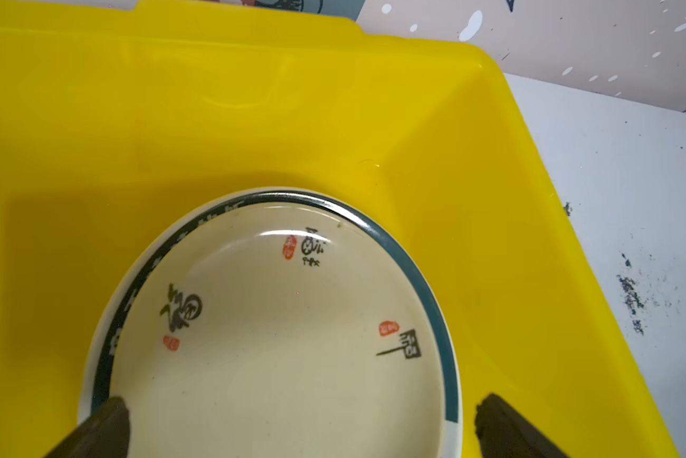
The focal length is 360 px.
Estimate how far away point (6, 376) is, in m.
0.143
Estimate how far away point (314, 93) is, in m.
0.161
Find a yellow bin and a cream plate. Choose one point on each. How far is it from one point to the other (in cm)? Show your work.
Yellow bin: pixel (13, 136), depth ≈ 13.3 cm
Cream plate: pixel (270, 350), depth ≈ 16.8 cm
Offset across the image ≈ 12.8 cm
Depth offset = 16.8 − 13.3 = 3.5 cm
Total distance = √(offset across the image² + depth offset²) = √(12.8² + 3.5²) = 13.3 cm
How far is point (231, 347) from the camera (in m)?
0.162
